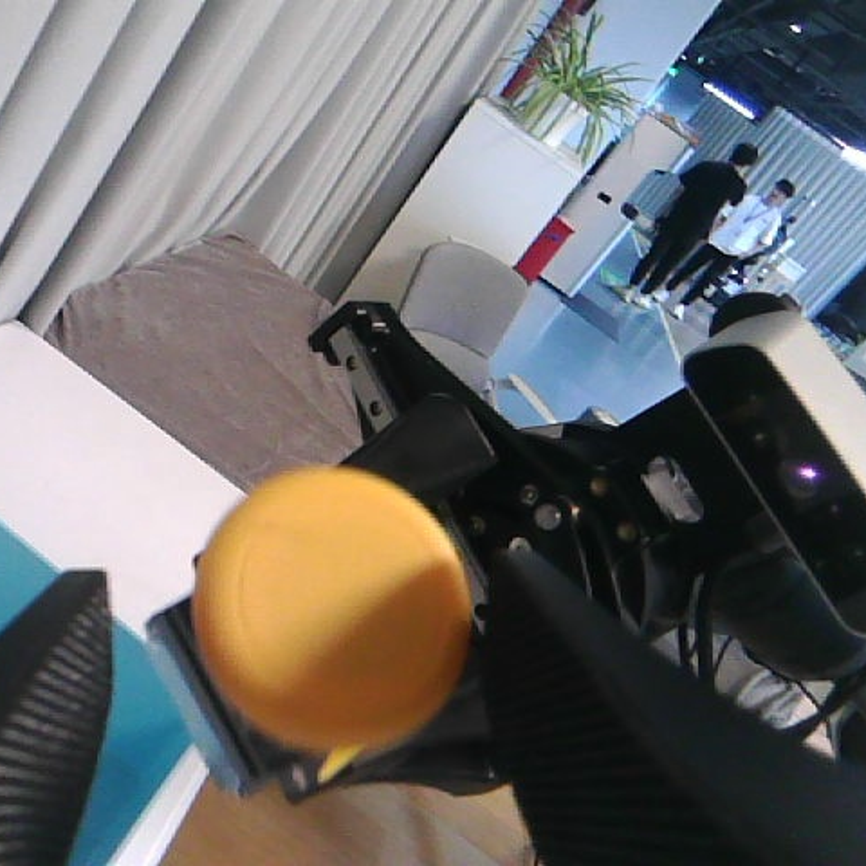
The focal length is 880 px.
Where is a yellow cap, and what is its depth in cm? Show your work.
Pixel: (332, 605)
Edges: (231, 511), (435, 715)
Apparent size = √((435 - 231)² + (715 - 511)²) = 288 px
True size ≈ 3.7 cm
Depth = focal length · true size / apparent size = 880 · 3.7 / 288 = 11.3 cm
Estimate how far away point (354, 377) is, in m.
0.259
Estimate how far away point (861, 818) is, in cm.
6.6
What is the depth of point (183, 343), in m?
1.278
